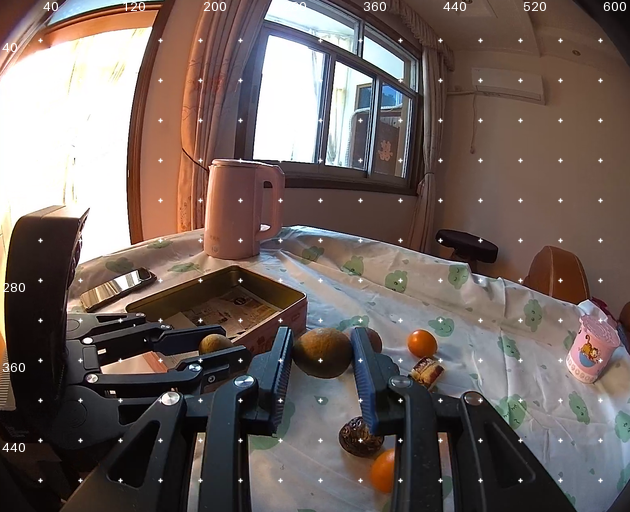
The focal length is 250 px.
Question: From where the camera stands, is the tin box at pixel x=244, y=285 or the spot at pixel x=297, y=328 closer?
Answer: The spot at pixel x=297, y=328.

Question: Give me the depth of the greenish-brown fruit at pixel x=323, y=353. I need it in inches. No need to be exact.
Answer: 4 in.

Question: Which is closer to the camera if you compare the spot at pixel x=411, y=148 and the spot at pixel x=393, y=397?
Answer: The spot at pixel x=393, y=397.

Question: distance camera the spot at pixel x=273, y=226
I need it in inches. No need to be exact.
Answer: 21 in.

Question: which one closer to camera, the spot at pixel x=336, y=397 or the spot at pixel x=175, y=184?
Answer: The spot at pixel x=336, y=397.

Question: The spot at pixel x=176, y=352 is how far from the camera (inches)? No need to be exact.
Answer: 6 in.

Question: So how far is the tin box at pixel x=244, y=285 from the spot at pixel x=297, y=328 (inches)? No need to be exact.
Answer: 5 in.

